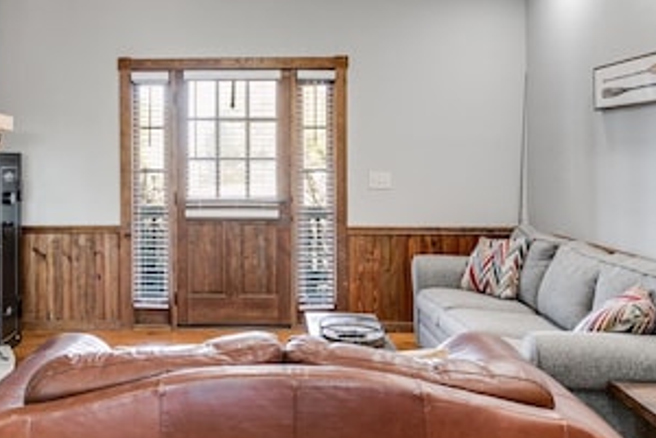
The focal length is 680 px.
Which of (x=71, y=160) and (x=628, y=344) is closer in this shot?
(x=628, y=344)

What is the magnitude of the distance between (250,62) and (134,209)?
4.75 feet

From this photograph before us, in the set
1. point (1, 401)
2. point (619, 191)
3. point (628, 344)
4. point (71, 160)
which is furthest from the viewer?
point (71, 160)

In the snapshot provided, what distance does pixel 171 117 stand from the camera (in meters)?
5.15

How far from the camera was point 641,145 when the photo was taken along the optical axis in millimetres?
4069

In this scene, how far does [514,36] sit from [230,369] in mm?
4612

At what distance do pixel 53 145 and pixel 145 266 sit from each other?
3.88 feet

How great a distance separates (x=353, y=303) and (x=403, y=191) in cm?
95

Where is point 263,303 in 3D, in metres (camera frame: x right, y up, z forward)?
(-0.53, -0.65, 5.37)

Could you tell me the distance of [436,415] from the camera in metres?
1.56

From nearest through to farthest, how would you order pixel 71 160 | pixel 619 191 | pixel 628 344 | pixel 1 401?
1. pixel 1 401
2. pixel 628 344
3. pixel 619 191
4. pixel 71 160

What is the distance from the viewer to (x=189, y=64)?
5.10 metres

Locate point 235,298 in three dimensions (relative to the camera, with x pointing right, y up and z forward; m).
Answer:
(-0.74, -0.62, 5.34)

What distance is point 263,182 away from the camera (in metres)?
5.31

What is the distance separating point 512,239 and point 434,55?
5.24 feet

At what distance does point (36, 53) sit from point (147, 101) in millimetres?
944

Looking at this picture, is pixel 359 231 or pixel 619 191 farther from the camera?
pixel 359 231

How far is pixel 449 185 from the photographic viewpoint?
5504mm

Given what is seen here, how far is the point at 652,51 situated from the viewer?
3906 millimetres

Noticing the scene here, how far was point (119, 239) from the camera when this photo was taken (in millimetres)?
5160

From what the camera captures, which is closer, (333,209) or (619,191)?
(619,191)

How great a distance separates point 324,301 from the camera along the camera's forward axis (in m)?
5.45

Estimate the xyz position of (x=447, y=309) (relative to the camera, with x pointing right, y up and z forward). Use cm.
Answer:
(65, -50, 407)
